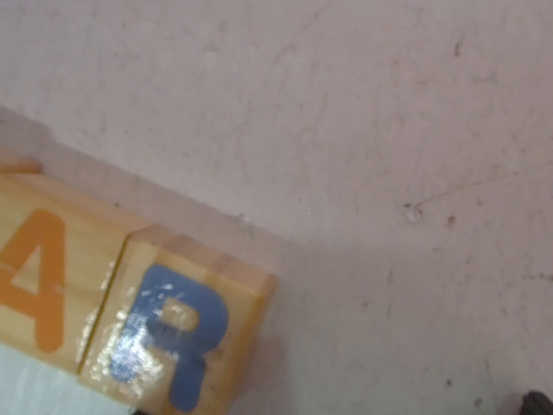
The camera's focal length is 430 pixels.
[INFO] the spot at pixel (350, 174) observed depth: 9.6 centimeters
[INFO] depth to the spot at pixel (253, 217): 10.2 centimeters
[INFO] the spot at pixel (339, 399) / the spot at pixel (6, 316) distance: 7.2 centimeters
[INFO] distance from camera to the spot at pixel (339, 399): 10.2 centimeters
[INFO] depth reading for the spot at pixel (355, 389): 10.1 centimeters
